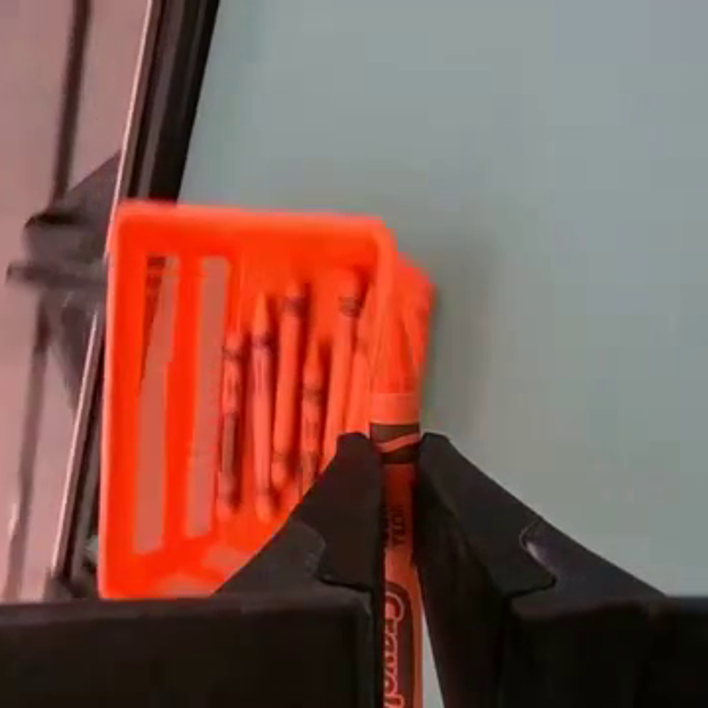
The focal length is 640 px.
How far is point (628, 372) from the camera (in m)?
0.18
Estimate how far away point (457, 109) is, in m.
0.20
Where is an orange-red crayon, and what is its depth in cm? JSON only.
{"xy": [292, 297], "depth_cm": 24.5}
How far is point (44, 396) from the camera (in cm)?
172.7
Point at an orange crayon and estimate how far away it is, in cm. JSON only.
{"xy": [349, 286], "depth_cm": 23.0}
